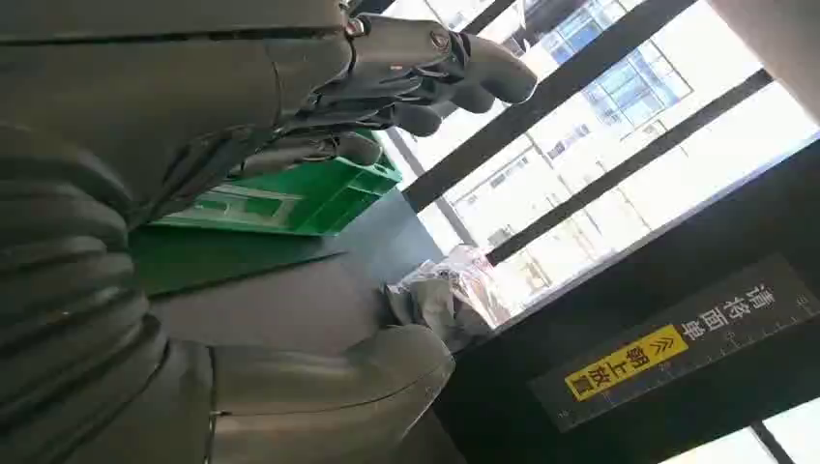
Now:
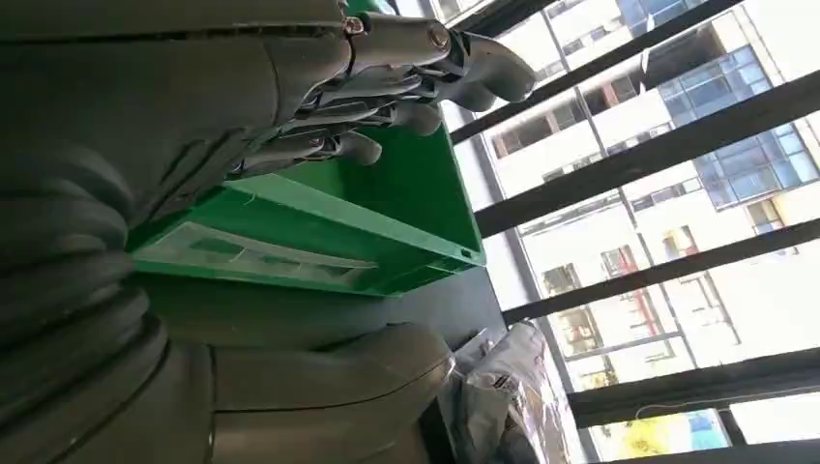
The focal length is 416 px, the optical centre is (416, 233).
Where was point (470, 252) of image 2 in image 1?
[384, 169]
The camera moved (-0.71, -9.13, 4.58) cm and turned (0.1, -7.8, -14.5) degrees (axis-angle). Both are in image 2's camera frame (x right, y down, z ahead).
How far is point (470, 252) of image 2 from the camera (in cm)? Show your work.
In image 1: (384, 169)
Lens distortion: small
Corrected for the turn = (384, 169) rotated by (-0.1, 7.8, 14.5) degrees = (457, 171)
Parallax in y = 171 − 252 = -81 px
Pixels from centre = 171 − 233 = -62 px
Depth = (focal length × move down − pixels from centre × move ahead) ÷ parallax = (416 × (-9.13) − (-62) × 4.58) ÷ (-81) = (-3798.08 − (-283.96)) ÷ (-81) = -3514.12 ÷ (-81) = 43.4 cm
